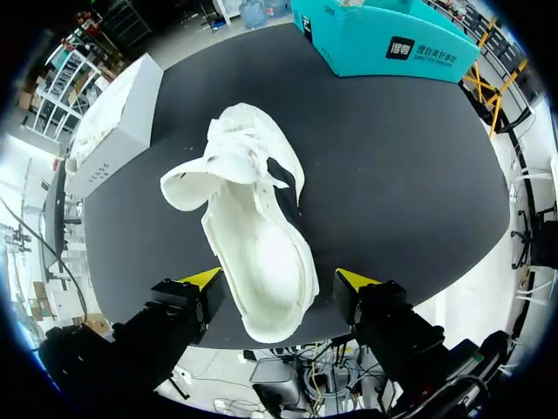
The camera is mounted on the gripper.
Depth to pixel 357,172, please. A rough figure will do.
By my estimate, pixel 357,172 is 24 cm from the camera.
Find which of pixel 362,272 and pixel 156,258 lies farther from the camera.
Of pixel 362,272 and pixel 156,258, the more remote from the camera is pixel 156,258.
how far away is pixel 278,289 from the camera in this shot
A rough figure will do.
The estimated depth of pixel 278,289 from the camera is 16 cm.
Estimate the true distance between pixel 156,258 and pixel 125,254. A rough figure will do.
The segment joining pixel 156,258 and pixel 125,254 has a length of 11 cm.
which one closer to camera, pixel 322,285 or pixel 271,86?
Looking at pixel 322,285 and pixel 271,86, what sits nearer the lens is pixel 322,285.
